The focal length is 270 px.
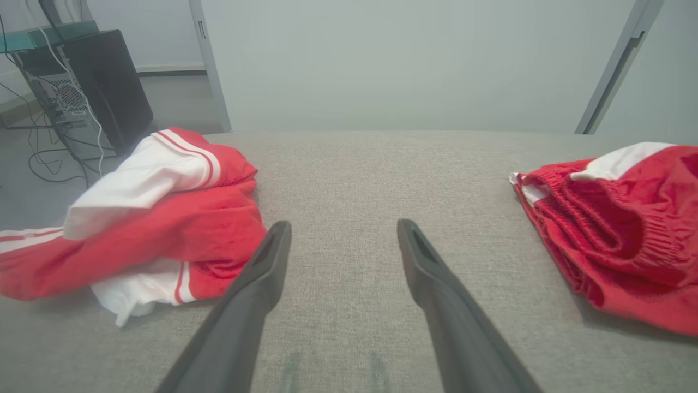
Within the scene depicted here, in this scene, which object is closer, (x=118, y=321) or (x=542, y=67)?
(x=118, y=321)

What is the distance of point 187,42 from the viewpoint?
6.602 ft

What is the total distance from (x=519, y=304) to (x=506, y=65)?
0.630 m

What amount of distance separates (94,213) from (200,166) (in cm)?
7.2

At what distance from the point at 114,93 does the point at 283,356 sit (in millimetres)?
1370

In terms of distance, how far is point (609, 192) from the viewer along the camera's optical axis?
7.23 inches

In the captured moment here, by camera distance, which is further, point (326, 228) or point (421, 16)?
point (421, 16)

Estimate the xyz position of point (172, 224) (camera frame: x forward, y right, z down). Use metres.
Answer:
(0.155, -0.105, 0.009)

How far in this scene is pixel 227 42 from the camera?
23.57 inches

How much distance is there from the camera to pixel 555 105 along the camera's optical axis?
2.129 ft

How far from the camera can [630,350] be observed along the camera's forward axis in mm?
151

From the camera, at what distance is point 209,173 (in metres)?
0.206

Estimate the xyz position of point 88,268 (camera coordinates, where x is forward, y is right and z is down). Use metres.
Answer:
(0.155, -0.159, 0.036)

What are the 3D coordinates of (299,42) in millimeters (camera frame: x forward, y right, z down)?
(592, -114, -376)

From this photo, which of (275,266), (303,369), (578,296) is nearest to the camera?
(275,266)

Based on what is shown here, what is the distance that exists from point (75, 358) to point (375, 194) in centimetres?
24.8

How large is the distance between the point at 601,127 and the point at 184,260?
946 mm

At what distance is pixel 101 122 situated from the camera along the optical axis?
37.96 inches

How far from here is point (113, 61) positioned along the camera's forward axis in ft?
3.330

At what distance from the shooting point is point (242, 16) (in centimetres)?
56.4

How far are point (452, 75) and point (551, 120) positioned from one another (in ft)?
0.977

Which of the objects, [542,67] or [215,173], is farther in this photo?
[542,67]

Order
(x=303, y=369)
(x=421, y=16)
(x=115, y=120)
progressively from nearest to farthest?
(x=303, y=369) < (x=421, y=16) < (x=115, y=120)
